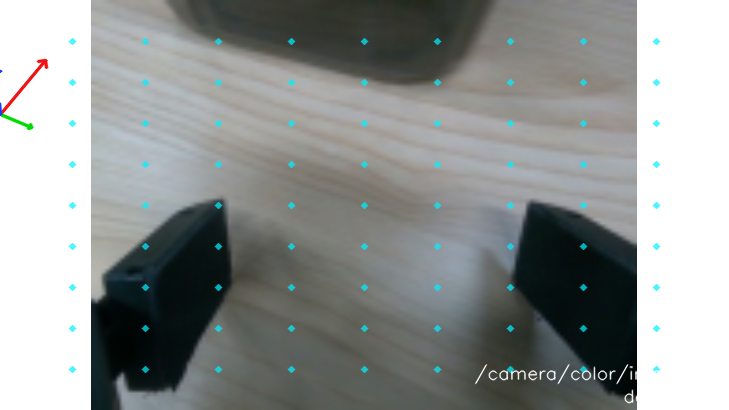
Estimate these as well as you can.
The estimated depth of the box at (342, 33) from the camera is one hundred forty-nine millimetres.
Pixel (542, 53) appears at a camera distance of one hundred forty-nine millimetres.
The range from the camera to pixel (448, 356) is ninety-five millimetres.
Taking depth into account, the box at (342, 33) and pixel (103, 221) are one hundred eleven millimetres apart.
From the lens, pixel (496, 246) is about one hundred ten millimetres away.
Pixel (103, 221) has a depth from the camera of one hundred seven millimetres.
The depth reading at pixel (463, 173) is one hundred twenty-one millimetres.
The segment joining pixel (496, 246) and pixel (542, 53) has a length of eighty-six millimetres.
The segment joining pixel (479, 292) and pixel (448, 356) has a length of nineteen millimetres.
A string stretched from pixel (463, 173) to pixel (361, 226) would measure thirty-eight millimetres.
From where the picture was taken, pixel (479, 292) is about one hundred three millimetres away.
